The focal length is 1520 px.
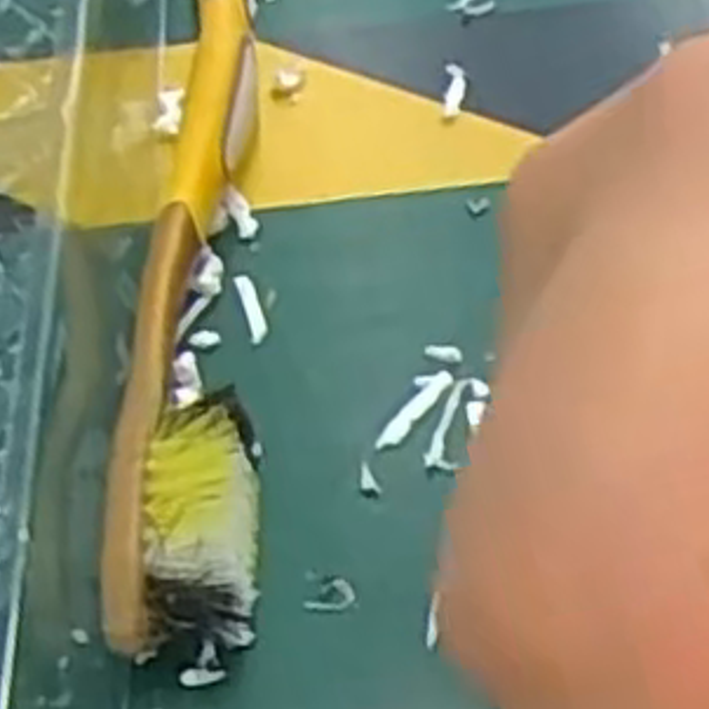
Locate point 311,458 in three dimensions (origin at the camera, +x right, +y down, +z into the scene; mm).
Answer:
(-6, 13, 192)

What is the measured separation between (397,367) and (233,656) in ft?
0.154

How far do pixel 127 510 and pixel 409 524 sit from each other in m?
0.035

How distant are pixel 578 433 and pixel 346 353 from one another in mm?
110

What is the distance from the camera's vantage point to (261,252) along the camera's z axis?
216 millimetres

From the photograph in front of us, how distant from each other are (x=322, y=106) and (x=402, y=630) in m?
0.092

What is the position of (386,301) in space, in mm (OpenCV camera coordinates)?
(4, -7, 210)

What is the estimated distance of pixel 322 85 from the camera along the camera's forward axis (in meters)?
0.237

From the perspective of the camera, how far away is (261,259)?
21.4cm

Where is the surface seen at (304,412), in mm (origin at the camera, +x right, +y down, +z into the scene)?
(-7, 8, 198)

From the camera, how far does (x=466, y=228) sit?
217 mm

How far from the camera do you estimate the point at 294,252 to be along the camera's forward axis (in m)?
0.216

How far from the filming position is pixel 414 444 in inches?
7.58

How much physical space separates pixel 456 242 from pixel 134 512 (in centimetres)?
6.8

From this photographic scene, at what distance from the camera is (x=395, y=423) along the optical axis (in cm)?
19.4

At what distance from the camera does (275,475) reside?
0.190m

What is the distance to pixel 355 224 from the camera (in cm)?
21.9
